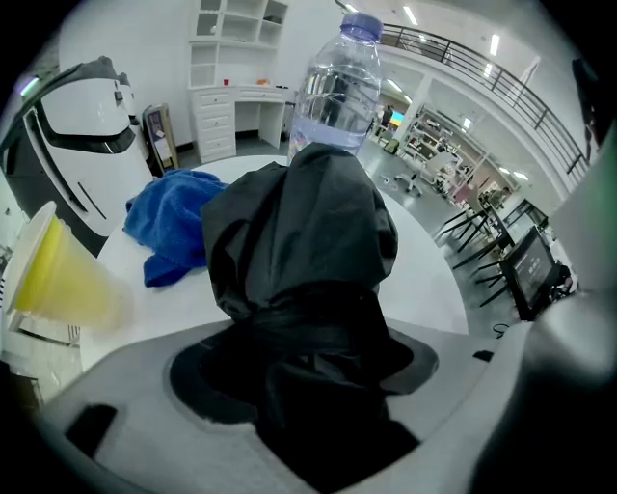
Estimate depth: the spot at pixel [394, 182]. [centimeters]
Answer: 209.1 centimeters
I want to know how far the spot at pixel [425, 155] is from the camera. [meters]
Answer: 2.912 meters
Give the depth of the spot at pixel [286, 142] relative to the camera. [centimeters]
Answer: 192.4 centimeters
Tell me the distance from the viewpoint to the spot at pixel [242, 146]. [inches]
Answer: 62.7 inches
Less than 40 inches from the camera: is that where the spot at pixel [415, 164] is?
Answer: No
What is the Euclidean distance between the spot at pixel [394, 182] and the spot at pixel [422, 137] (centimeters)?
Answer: 273.7 centimeters
